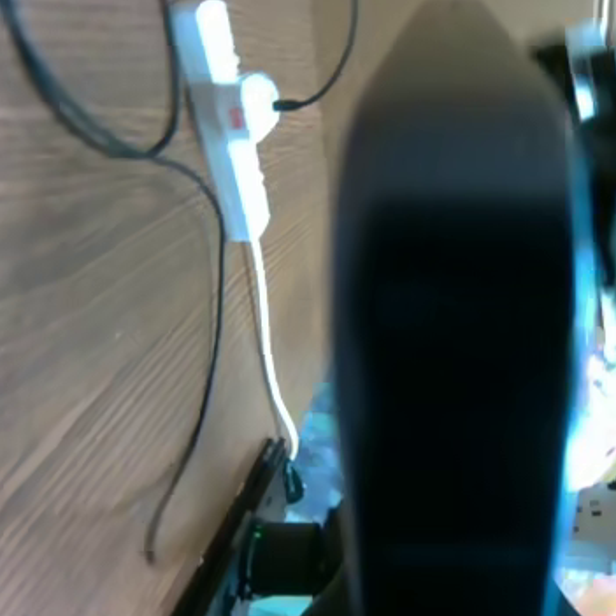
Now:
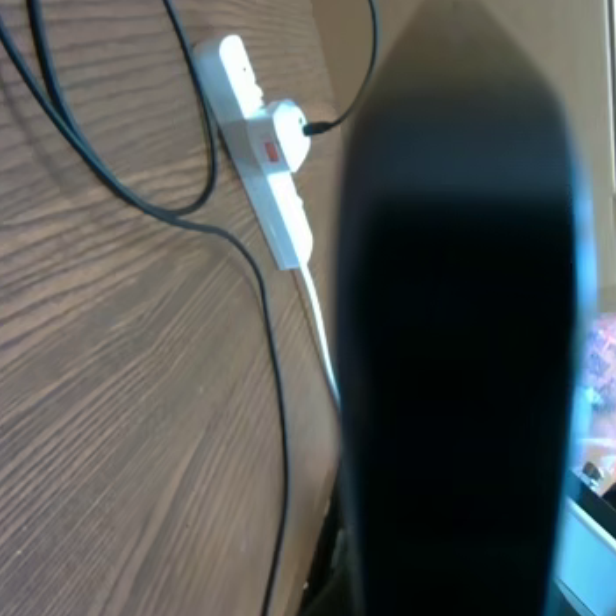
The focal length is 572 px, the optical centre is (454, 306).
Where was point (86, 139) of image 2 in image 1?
[41, 57]
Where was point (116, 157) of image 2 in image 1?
[70, 84]
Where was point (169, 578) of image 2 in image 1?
[44, 514]
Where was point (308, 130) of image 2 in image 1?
[278, 106]
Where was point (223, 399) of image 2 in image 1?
[142, 350]
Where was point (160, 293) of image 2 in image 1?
[91, 228]
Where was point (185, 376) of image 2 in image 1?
[103, 316]
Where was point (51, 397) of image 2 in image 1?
out of view
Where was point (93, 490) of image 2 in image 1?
out of view
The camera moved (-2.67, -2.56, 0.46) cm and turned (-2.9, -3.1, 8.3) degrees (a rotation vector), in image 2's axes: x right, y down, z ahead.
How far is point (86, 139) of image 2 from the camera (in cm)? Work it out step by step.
Same point in image 1: (41, 57)
Lens distortion: too large to triangulate
Depth ≈ 29.9 cm
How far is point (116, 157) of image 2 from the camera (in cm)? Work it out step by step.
Same point in image 1: (70, 84)
Lens distortion: small
Corrected for the turn = (70, 84) rotated by (2.9, 3.1, -8.3) degrees = (78, 114)
Shift in y = 114 − 157 = -43 px
Pixels from centre = 114 − 306 = -192 px
Depth = (focal length × move down − pixels from centre × move ahead) ÷ shift = (572 × (-2.56) − (-192) × 0.46) ÷ (-43) = (-1464.32 − (-88.32)) ÷ (-43) = -1376 ÷ (-43) = 32.0 cm
